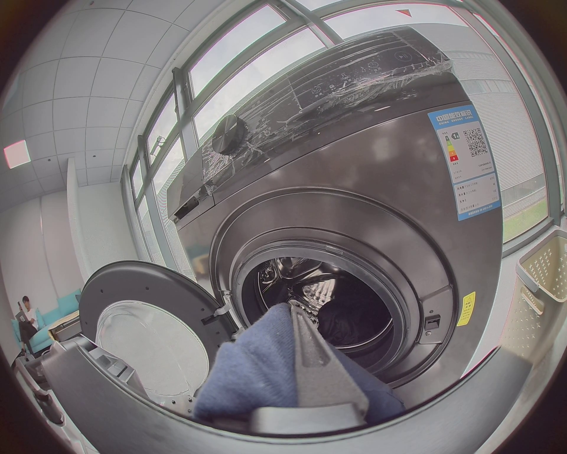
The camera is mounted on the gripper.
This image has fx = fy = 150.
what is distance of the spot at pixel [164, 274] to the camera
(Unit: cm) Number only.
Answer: 26.9
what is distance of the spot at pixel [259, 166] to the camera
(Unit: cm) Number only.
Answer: 19.1
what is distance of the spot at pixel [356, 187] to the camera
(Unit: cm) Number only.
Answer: 14.8
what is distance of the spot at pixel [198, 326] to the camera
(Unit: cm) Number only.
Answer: 27.2
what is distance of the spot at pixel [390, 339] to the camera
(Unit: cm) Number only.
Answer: 20.3
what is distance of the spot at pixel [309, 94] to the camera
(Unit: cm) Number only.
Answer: 13.8
